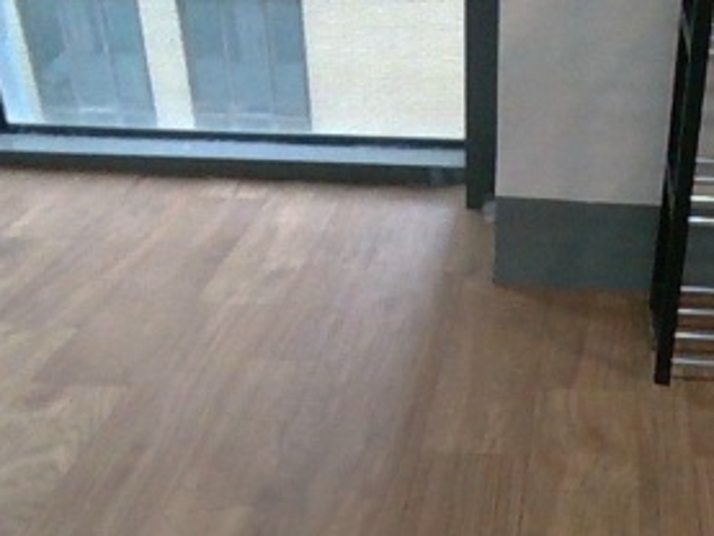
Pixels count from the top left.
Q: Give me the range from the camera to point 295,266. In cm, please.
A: 139.8 cm
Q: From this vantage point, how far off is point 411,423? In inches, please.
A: 40.6 in
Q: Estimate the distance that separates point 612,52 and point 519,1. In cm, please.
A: 11.9 cm
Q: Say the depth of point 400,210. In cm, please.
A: 156.5 cm
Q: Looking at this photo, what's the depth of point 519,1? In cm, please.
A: 118.6 cm
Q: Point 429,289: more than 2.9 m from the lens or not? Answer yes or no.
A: no
